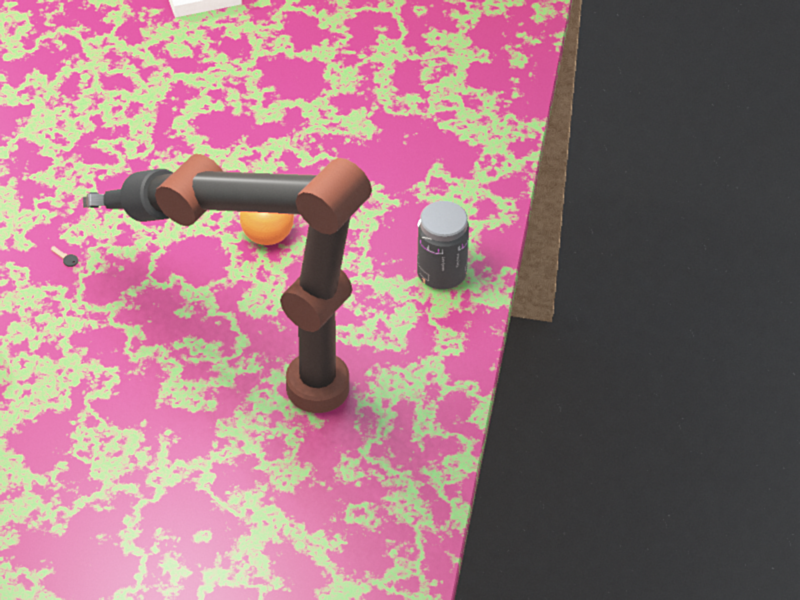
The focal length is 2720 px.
Input: the camera and the spot at <305, 282> more than 840 centimeters apart?
Output: nope
Input: Is the distance from the camera to the jar at <442, 245> smaller than the distance from the camera to the spot at <676, 157>?
Output: yep
Input: From where the camera is, is the spot at <452, 211> the more distant one compared to the spot at <723, 87>?
Output: nope
Input: Give me the depth of the spot at <312, 271>. I need it in cm. Just the number.
Output: 342
Input: So how far away from us is the spot at <337, 386> in this picture? I need it in cm. Just the number.
Output: 361
Input: the depth at the spot at <193, 170>? I need it in cm. Just the number.
Output: 347
Input: How far apart, point to point, are the spot at <337, 386> and the jar at <442, 245>? I need it in cm. Just the number.
Output: 25
